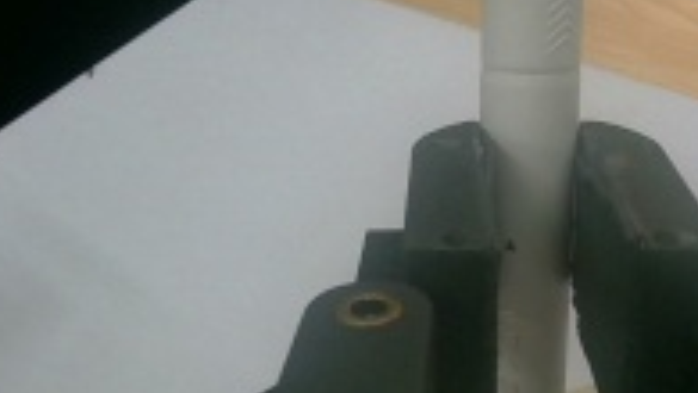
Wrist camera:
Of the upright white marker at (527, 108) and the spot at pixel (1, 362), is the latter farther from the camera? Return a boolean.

true

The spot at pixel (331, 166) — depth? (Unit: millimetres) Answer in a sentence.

From the viewpoint of this photo, the spot at pixel (331, 166) is 356 millimetres away.

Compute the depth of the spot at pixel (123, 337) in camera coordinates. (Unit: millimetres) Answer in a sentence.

The range from the camera to the spot at pixel (123, 337) is 318 millimetres.

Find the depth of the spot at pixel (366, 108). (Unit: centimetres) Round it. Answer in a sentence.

The camera sees the spot at pixel (366, 108) at a depth of 38 centimetres.

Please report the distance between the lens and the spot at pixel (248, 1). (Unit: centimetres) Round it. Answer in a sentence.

The spot at pixel (248, 1) is at a depth of 48 centimetres.

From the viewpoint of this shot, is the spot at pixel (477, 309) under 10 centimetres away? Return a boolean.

true

